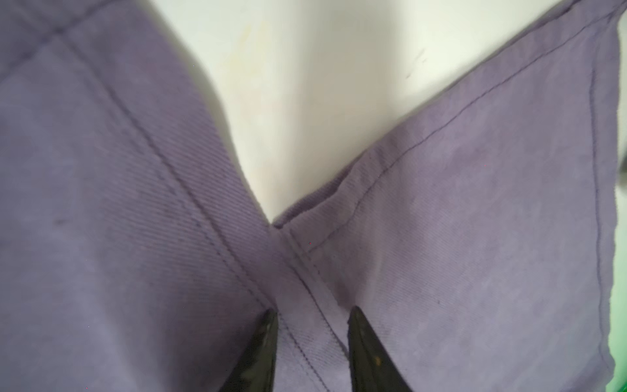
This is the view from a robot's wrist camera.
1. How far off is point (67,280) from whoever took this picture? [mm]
69mm
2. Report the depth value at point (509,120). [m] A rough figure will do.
0.12m
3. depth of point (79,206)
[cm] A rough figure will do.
7cm
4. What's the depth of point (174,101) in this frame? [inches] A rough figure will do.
3in
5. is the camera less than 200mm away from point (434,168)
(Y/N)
Y
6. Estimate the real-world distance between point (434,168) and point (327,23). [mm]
74mm
